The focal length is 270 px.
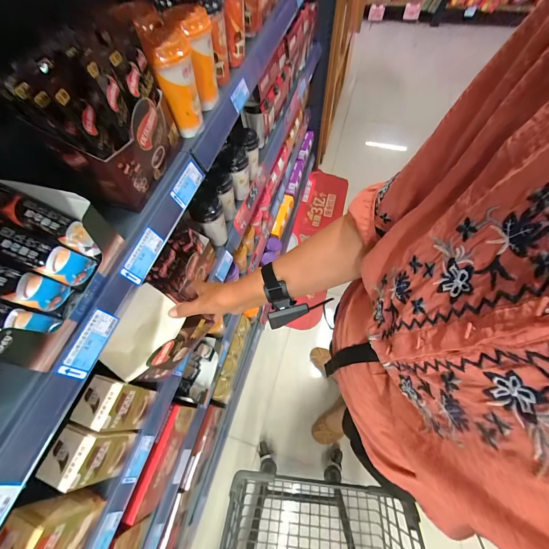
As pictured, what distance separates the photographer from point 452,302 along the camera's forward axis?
0.199 meters

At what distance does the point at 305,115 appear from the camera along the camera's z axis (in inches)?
59.32

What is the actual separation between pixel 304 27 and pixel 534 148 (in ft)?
4.047

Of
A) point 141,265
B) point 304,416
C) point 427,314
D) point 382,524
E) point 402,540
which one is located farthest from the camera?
point 304,416

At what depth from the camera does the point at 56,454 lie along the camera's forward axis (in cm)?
38.7

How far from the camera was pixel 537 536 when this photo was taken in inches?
6.48

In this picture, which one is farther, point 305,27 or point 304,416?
point 304,416

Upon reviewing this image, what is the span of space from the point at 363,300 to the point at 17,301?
1.434ft

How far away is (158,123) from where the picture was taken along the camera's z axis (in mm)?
397

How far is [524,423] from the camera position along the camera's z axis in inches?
6.31

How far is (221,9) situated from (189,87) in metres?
0.214

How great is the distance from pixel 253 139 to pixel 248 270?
46.7 cm

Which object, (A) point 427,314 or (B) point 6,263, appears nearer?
(A) point 427,314

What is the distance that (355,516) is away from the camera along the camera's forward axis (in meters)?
0.685

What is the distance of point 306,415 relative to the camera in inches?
50.02

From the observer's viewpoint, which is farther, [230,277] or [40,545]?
[230,277]

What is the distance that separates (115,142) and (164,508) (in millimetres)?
893

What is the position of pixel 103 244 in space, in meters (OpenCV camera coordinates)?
(-0.226, -0.040, 0.346)

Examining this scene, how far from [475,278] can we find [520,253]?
0.031 m

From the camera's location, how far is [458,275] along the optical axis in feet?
0.646

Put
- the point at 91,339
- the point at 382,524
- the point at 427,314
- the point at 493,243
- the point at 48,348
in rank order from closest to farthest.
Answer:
the point at 493,243, the point at 427,314, the point at 48,348, the point at 91,339, the point at 382,524

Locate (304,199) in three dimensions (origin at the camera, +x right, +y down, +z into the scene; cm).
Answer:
(20.4, -51.5, 183.6)

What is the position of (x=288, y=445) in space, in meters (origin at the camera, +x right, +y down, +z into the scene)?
(0.058, 0.750, 1.178)
